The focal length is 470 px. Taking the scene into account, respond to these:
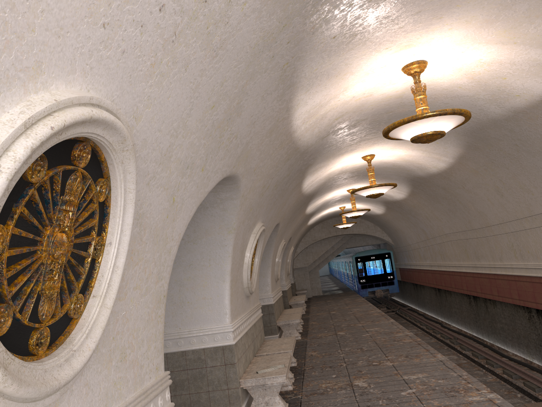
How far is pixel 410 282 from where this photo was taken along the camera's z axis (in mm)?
22919

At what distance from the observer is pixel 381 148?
32.1 feet

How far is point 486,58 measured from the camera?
5458mm

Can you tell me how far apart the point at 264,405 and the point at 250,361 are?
1.11 m

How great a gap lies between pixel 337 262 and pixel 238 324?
36.1 meters

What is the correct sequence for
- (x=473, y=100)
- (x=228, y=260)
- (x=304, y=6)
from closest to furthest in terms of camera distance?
(x=304, y=6), (x=228, y=260), (x=473, y=100)

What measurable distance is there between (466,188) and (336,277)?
1527 inches

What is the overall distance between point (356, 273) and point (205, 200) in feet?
67.8

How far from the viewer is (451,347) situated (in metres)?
13.6

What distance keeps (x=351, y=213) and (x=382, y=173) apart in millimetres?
2548

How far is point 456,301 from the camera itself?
51.4ft

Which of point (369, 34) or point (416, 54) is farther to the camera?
point (416, 54)

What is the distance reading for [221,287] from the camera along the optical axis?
20.1ft

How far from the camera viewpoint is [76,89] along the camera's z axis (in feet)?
5.84

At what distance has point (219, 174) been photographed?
165 inches

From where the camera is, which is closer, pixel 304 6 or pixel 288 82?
pixel 304 6

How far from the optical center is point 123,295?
2.69m

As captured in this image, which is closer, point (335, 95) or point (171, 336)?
point (335, 95)

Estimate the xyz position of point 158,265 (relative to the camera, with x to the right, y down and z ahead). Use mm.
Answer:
(-779, 431, 3249)

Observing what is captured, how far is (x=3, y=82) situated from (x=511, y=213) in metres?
10.1

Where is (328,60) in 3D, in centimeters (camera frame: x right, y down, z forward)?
(55, -137, 450)

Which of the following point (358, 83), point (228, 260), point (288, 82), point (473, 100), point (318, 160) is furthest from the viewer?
point (318, 160)

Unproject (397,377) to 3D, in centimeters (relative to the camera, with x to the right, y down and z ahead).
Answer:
(190, 261, 704)
